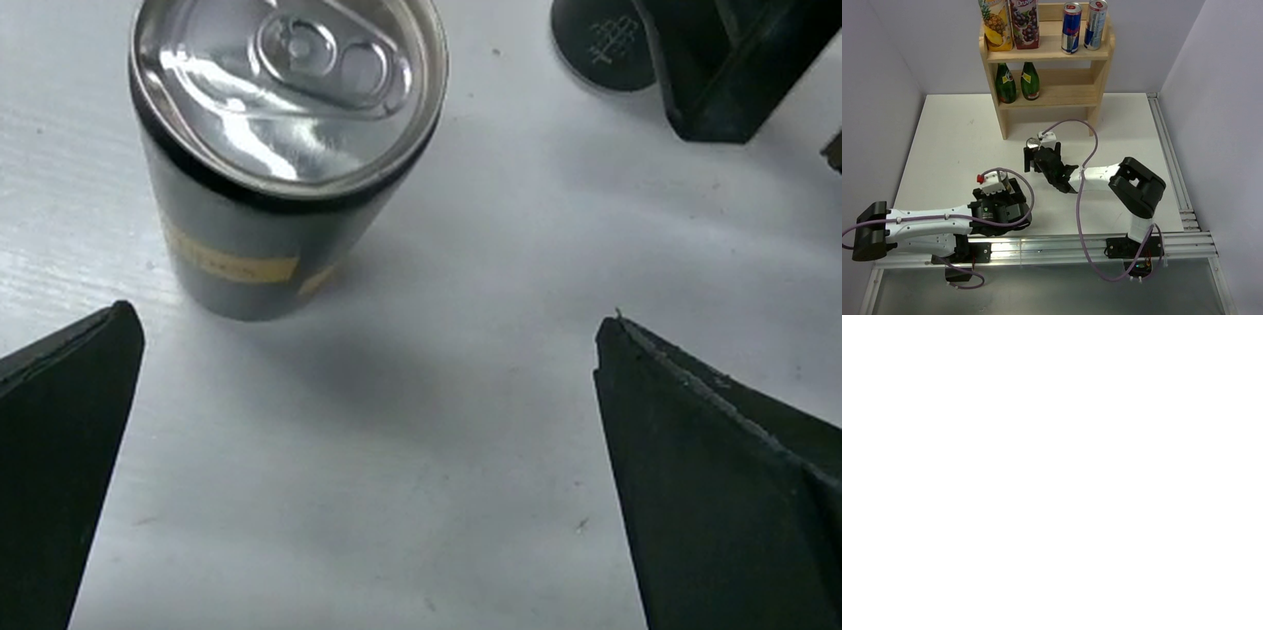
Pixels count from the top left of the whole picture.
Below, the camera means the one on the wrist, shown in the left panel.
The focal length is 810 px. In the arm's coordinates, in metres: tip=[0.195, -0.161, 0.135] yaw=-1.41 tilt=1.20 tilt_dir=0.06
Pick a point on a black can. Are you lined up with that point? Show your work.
Black can: pixel (287, 132)
Spot straight below the gripper: (282, 401)
Error right in the picture ≈ -0.018 m
Error up in the picture ≈ 0.029 m
Picture right, in the arm's axes = (cos(yaw), sin(yaw)) = (cos(-1.41), sin(-1.41)) = (0.160, -0.987)
Picture up, in the arm's axes = (-sin(yaw), cos(yaw)) = (0.987, 0.160)
Move = error right * picture right + error up * picture up = -0.018 * (0.160, -0.987) + 0.029 * (0.987, 0.160) = (0.026, 0.022) m
Target = tip + move = (0.195, -0.161) + (0.026, 0.022) = (0.221, -0.139) m
Length of the move = sqrt(0.026^2 + 0.022^2) = 0.034 m
Lined up (within 0.02 m)? 0.034 >= 0.02, so no
